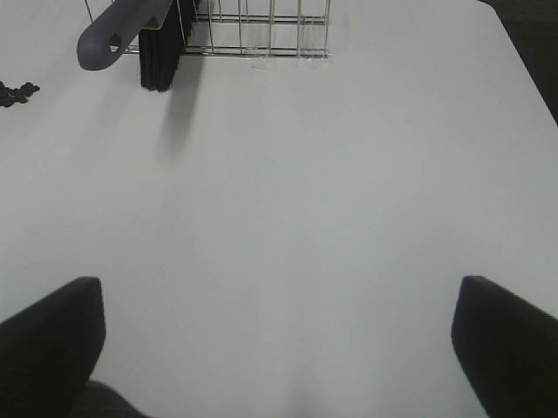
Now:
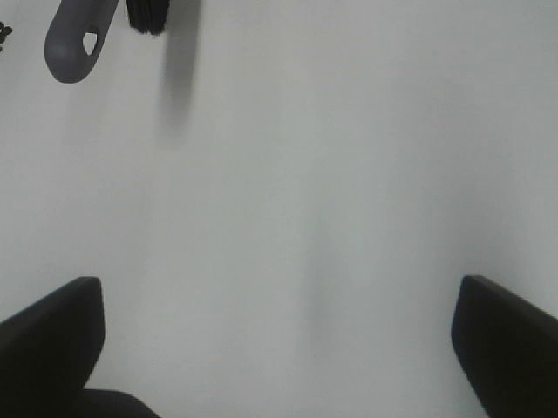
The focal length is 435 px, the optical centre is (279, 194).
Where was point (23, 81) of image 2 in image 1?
[43, 122]
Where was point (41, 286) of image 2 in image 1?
[29, 281]
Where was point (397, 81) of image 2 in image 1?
[364, 122]
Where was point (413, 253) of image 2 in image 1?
[393, 250]
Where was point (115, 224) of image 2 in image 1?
[110, 227]
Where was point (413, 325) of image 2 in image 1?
[399, 312]
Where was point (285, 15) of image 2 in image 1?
[269, 80]
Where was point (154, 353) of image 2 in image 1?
[137, 343]
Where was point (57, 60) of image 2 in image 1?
[86, 53]
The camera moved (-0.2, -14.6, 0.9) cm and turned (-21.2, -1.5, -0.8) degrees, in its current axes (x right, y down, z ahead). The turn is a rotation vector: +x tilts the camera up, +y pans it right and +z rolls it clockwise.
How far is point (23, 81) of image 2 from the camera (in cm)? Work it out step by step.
Match in image 1: (43, 122)
Lens distortion: small
With the camera's turn undone = (43, 122) rotated by (21.2, 1.5, 0.8) degrees = (27, -65)
Parallax in y = -65 − 81 = -146 px
Pixels from centre = -65 − 194 = -259 px
Depth = (focal length × move down − pixels from centre × move ahead) / parallax = (435 × (-14.6) − (-259) × 0.9) / (-146) = (-6351 − (-233.1)) / (-146) = -6117.9 / (-146) = 41.9 cm
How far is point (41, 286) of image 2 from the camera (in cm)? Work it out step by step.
Match in image 1: (29, 281)
Lens distortion: small
With the camera's turn undone = (29, 281) rotated by (21.2, 1.5, 0.8) degrees = (45, 115)
Parallax in y = 115 − 286 = -171 px
Pixels from centre = 115 − 194 = -79 px
Depth = (focal length × move down − pixels from centre × move ahead) / parallax = (435 × (-14.6) − (-79) × 0.9) / (-171) = (-6351 − (-71.1)) / (-171) = -6279.9 / (-171) = 36.7 cm
